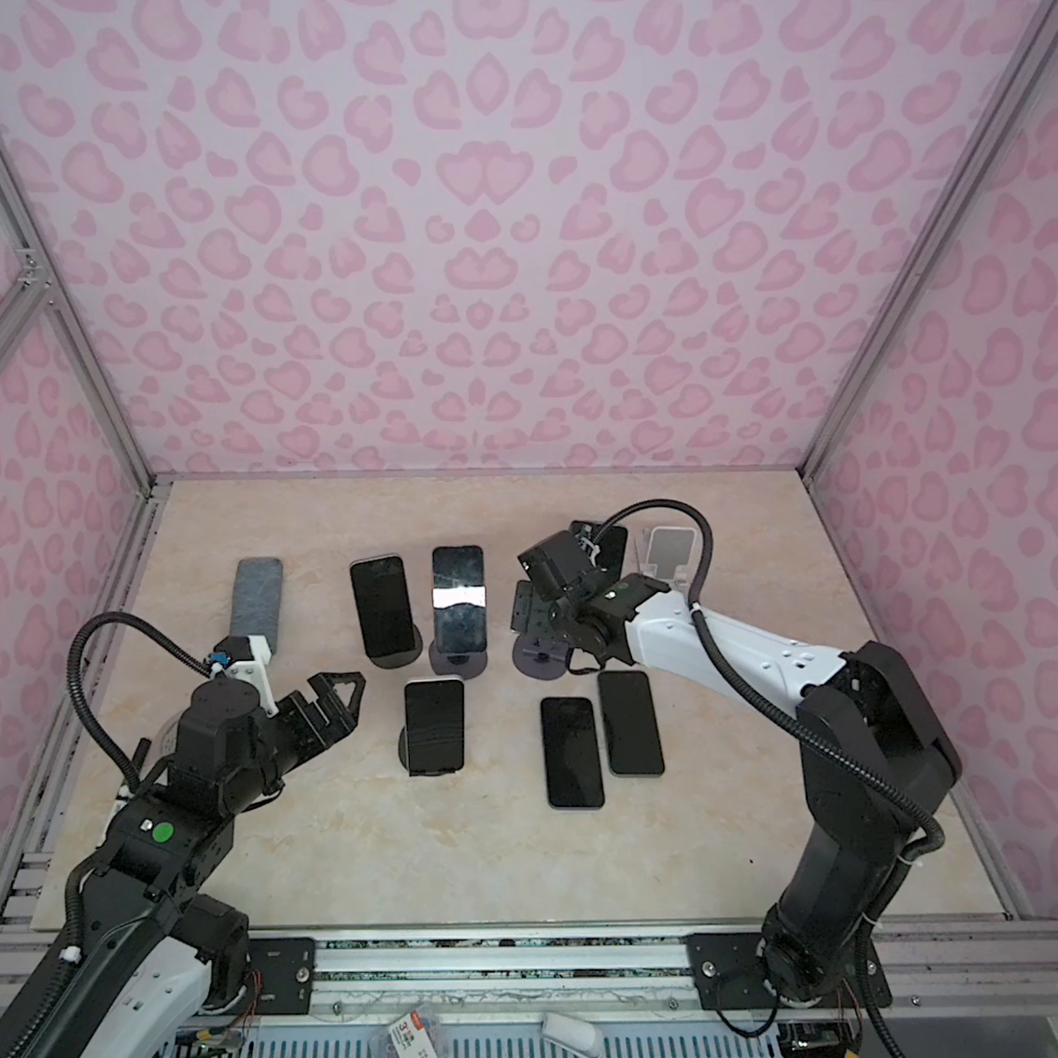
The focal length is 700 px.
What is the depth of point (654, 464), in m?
1.265
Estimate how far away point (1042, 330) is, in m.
0.805
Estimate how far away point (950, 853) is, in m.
0.837
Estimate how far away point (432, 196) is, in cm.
90.9
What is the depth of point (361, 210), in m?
0.922
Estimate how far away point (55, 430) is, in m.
1.010
